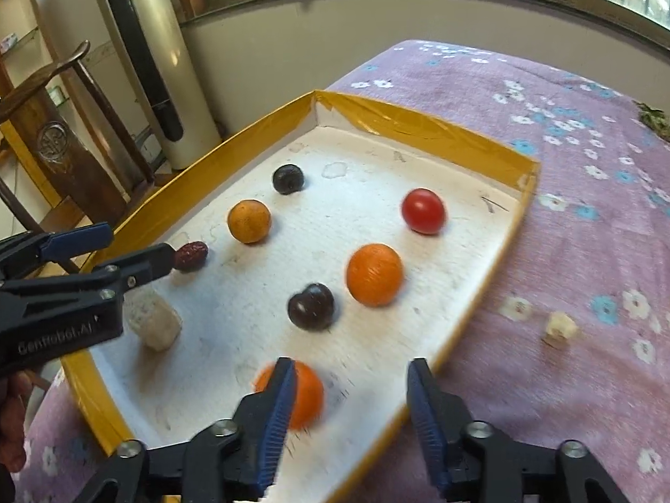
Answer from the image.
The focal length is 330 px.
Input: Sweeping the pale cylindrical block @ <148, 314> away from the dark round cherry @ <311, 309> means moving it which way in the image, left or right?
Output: left
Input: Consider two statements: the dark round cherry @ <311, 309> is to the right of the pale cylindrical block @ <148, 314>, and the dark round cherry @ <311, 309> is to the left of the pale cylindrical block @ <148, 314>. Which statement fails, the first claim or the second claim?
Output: the second claim
